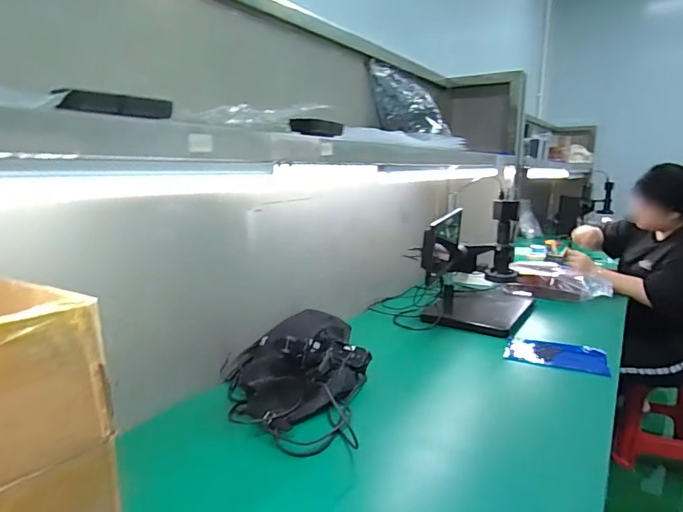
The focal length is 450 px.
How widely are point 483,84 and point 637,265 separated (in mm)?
987

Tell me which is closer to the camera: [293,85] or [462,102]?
[293,85]

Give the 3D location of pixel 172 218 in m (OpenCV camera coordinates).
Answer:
(-0.305, -0.069, 0.820)

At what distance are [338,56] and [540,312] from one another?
1.104 meters

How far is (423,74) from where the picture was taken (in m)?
1.768

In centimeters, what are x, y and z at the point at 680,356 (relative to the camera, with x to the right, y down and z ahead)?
(134.8, 39.9, 180.7)

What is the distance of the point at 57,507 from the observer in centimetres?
41.4

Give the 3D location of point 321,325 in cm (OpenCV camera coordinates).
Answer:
(-5.1, 17.3, 113.4)

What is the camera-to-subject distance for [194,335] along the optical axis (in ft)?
2.955

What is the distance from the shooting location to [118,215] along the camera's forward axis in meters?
0.750

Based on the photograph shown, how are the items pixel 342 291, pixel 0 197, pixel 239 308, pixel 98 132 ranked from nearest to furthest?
pixel 98 132 → pixel 0 197 → pixel 239 308 → pixel 342 291

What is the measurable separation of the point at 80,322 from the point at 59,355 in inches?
1.32

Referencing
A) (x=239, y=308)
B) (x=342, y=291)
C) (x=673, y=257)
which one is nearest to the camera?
(x=239, y=308)

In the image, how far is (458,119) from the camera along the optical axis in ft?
6.254

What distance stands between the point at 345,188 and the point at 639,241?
1.408 metres

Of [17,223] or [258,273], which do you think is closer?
[17,223]

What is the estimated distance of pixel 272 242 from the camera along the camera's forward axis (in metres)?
1.071

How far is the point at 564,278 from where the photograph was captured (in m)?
1.616

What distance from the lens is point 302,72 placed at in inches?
42.39

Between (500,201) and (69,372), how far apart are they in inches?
48.90

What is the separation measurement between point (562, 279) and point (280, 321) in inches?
41.48

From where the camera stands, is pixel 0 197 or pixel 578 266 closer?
pixel 0 197

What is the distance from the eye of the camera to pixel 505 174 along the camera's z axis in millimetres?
1800
